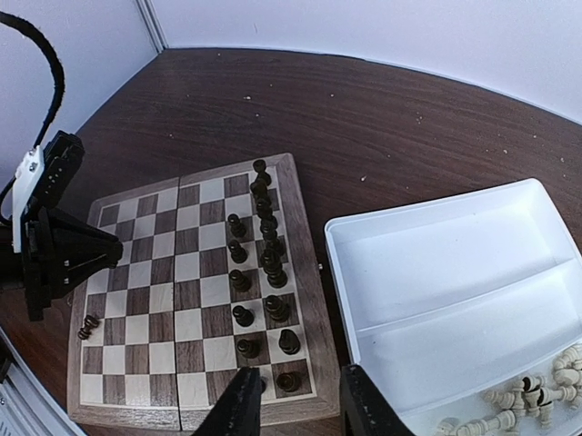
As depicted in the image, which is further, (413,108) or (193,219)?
(413,108)

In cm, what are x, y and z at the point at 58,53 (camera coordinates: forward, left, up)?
(46.1, 50.7, 34.8)

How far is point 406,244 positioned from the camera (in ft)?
1.007

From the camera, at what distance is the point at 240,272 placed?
267 millimetres

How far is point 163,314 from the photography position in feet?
0.892

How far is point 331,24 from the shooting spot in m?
0.513

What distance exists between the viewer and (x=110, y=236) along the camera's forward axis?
25.8 centimetres

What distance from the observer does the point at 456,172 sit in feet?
1.172

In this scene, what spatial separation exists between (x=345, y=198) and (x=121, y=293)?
10.76 inches

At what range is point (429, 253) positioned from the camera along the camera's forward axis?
299 mm

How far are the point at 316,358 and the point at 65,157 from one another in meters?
0.247

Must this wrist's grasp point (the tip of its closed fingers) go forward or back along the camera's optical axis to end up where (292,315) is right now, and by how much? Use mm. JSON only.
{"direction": "forward", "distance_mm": 170}

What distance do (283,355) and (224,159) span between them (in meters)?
0.272

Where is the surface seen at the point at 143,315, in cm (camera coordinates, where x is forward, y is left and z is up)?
(27.3, 15.2, -10.0)

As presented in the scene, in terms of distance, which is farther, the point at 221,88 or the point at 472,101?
the point at 221,88

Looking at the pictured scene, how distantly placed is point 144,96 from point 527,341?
0.732 m

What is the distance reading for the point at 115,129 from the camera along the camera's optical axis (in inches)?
19.72

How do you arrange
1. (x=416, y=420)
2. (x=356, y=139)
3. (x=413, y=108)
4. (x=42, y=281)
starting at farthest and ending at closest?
1. (x=413, y=108)
2. (x=356, y=139)
3. (x=416, y=420)
4. (x=42, y=281)

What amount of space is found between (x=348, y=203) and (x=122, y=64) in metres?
0.683

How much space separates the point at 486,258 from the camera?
286 millimetres

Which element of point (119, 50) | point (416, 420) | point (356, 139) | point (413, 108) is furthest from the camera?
point (119, 50)

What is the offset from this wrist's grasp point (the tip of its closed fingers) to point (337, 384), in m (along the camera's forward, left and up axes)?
(0.132, -0.033, -0.083)

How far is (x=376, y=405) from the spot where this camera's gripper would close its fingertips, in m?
0.033

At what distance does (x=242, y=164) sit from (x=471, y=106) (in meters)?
0.375

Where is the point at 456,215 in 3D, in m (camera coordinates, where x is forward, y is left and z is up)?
(0.313, -0.181, 0.000)

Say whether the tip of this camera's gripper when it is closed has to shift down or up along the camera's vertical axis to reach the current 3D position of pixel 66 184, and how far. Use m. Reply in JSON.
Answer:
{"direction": "up", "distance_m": 0.077}
